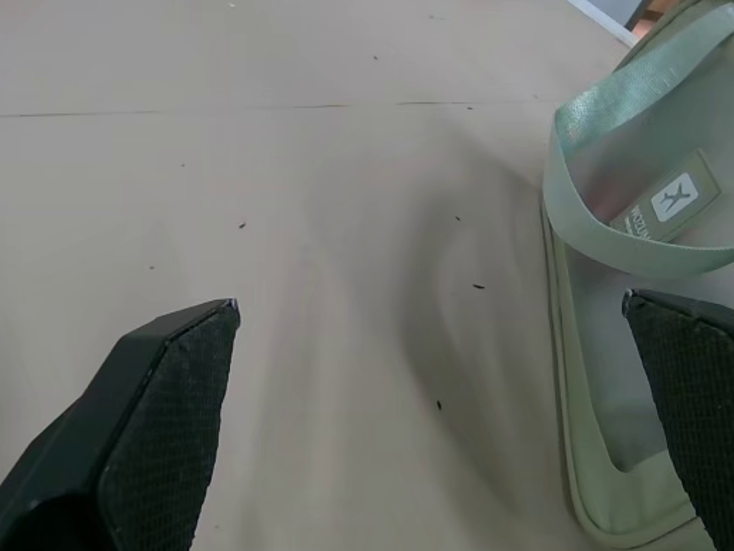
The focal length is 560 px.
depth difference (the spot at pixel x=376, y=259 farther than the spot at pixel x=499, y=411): 4 cm
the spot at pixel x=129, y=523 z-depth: 6 cm
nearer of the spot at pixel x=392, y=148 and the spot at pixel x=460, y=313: The spot at pixel x=460, y=313
